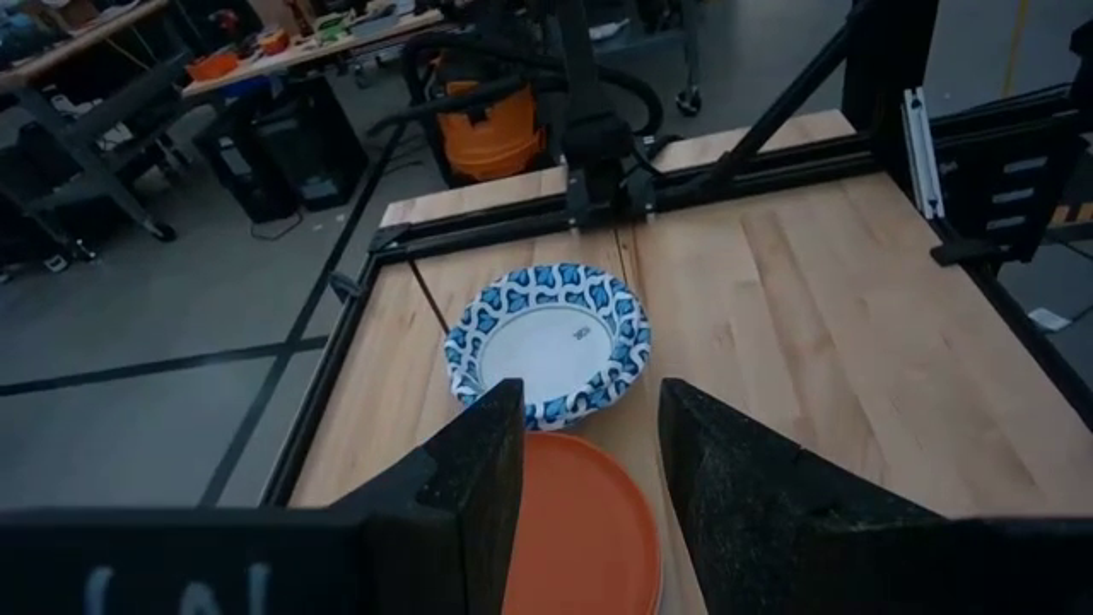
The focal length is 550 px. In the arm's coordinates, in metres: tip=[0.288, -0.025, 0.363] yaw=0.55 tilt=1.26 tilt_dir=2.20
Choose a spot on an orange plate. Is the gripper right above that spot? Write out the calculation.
Orange plate: pixel (578, 523)
Going straight down, the gripper lands: below the picture
Offset right in the picture ≈ -0.059 m
Offset up in the picture ≈ 0.148 m
Picture right, in the arm's axes = (cos(yaw), sin(yaw)) = (cos(0.55), sin(0.55)) = (0.853, 0.523)
Picture up, in the arm's axes = (-sin(yaw), cos(yaw)) = (-0.523, 0.853)
Move = offset right × picture right + offset up × picture up = -0.059 × (0.853, 0.523) + 0.148 × (-0.523, 0.853) = (-0.128, 0.095) m
Target = tip + move = (0.288, -0.025) + (-0.128, 0.095) = (0.160, 0.070) m
Length of the move = √((-0.128)² + 0.095²) = 0.159 m
Lined up (within 0.02 m)? 0.159 ≥ 0.02, so no
